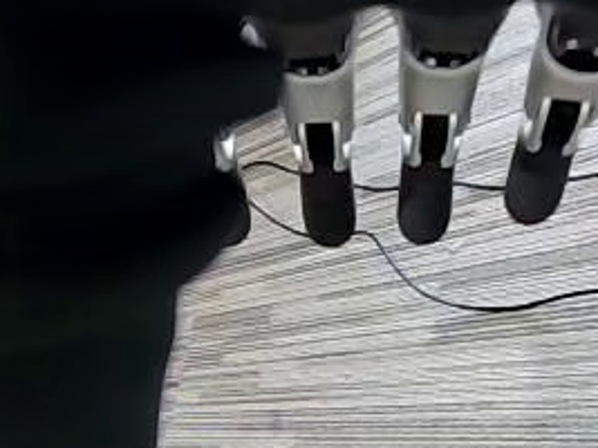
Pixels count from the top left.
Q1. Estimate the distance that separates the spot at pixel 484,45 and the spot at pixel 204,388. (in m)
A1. about 0.979 m

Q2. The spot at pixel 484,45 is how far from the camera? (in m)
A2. about 0.130 m

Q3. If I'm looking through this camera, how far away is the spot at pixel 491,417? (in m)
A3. about 0.714 m

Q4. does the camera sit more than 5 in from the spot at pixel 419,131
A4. yes

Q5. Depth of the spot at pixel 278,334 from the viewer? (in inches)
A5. about 38.8 in

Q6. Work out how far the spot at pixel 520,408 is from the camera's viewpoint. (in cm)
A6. about 69.9 cm

